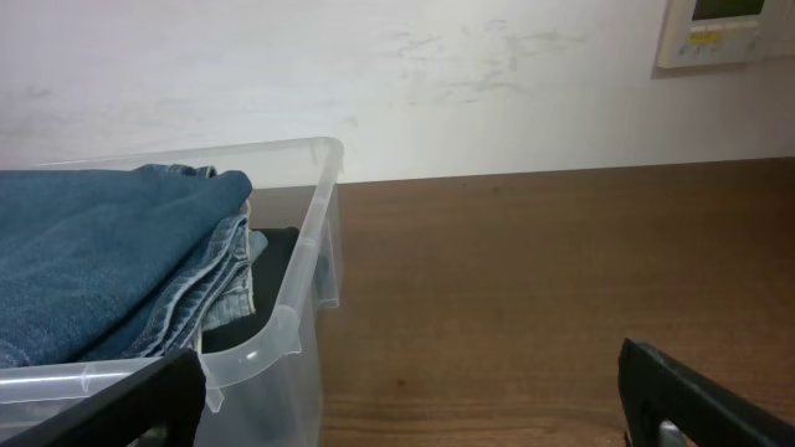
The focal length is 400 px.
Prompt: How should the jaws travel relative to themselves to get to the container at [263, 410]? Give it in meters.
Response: Left: 0.067 m; down: 0.102 m; forward: 0.075 m

